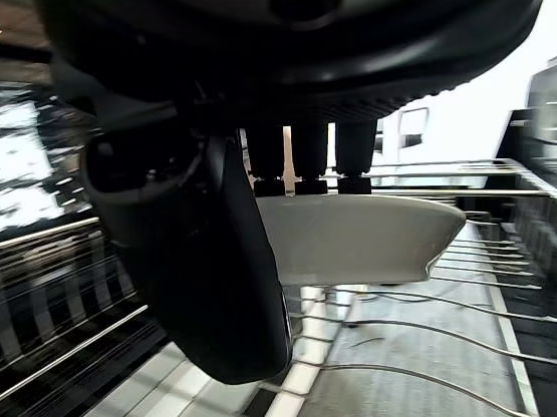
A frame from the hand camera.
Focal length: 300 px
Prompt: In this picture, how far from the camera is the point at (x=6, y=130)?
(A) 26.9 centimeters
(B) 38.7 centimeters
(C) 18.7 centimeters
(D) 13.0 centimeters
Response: (C) 18.7 centimeters

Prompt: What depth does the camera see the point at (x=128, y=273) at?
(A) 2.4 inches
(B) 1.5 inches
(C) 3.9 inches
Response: (A) 2.4 inches

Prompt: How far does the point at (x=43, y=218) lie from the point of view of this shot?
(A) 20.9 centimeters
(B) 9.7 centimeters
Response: (A) 20.9 centimeters

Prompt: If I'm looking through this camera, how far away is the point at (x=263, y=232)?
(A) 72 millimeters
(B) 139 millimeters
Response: (A) 72 millimeters

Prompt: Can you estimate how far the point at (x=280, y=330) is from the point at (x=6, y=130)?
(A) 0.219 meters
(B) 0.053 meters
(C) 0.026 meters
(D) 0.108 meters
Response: (A) 0.219 meters

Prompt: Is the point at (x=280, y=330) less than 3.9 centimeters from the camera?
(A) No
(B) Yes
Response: (A) No

